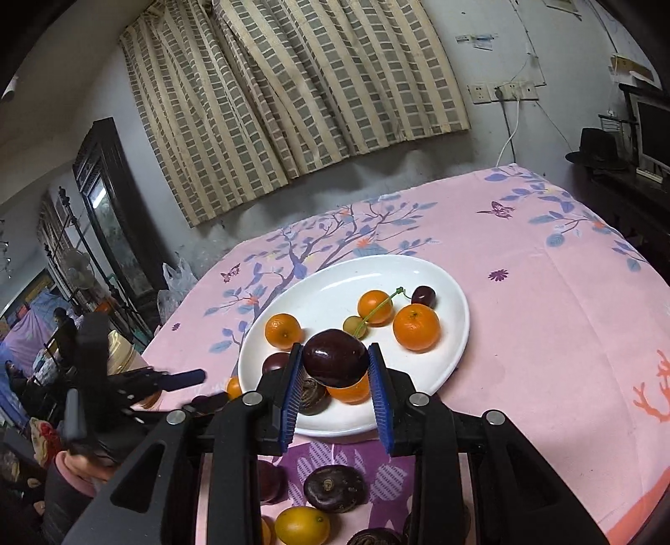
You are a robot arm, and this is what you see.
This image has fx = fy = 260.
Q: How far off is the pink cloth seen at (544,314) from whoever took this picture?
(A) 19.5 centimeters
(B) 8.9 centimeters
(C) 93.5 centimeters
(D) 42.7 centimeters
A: A
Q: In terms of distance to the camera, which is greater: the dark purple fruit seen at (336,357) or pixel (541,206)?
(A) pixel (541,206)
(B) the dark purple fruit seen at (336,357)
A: A
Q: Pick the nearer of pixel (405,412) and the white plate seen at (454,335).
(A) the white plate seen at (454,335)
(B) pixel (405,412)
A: B
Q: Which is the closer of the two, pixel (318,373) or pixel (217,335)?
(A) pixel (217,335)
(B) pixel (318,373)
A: B
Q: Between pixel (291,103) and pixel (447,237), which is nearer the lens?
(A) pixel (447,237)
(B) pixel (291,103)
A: A
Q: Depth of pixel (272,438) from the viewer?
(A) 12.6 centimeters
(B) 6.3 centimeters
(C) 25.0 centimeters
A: B
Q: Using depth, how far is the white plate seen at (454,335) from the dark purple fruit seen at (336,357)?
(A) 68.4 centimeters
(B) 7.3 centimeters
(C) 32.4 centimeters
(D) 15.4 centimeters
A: D
